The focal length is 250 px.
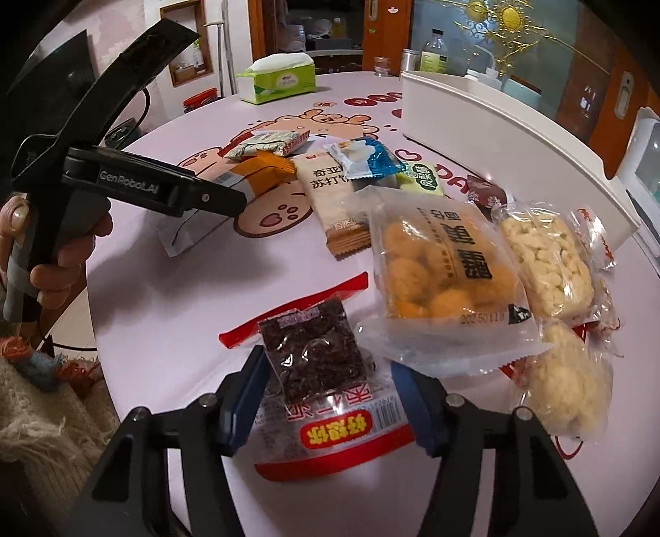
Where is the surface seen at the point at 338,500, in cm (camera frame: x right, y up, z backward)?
(0.4, -10.0, -8.5)

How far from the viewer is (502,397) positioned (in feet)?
0.356

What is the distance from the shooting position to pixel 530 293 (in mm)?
129

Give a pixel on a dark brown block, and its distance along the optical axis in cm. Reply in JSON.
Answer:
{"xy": [313, 351], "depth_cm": 10.3}

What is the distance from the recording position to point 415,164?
200 mm

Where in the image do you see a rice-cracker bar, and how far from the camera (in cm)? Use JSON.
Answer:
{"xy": [544, 264], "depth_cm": 12.4}

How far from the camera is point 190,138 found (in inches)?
11.46

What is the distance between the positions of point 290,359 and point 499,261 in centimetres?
11.3

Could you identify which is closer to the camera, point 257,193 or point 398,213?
point 398,213

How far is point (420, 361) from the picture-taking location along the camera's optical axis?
3.60 inches

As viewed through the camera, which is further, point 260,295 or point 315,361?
point 260,295

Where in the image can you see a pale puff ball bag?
(565, 379)

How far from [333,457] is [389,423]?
2.9cm

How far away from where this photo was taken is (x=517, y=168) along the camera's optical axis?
0.588ft

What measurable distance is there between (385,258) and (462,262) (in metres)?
0.036

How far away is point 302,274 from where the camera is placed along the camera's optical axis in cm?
15.4

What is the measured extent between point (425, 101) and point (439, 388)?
27.8 centimetres

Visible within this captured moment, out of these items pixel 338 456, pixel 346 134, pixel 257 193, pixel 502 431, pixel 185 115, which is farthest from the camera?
pixel 185 115

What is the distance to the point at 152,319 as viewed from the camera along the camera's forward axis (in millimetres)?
135

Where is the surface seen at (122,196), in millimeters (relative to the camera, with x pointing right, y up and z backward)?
(-100, 42, -85)
